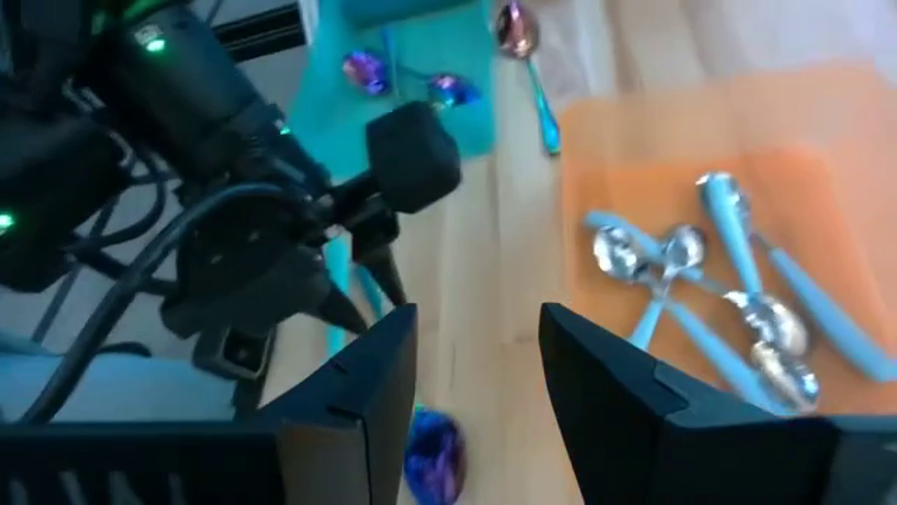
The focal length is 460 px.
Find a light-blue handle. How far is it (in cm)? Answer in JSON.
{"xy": [718, 191], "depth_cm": 31.0}
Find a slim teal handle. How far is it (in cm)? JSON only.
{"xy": [642, 334], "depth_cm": 28.5}
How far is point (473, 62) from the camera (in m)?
0.48
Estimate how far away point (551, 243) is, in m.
0.35
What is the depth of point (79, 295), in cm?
172.8
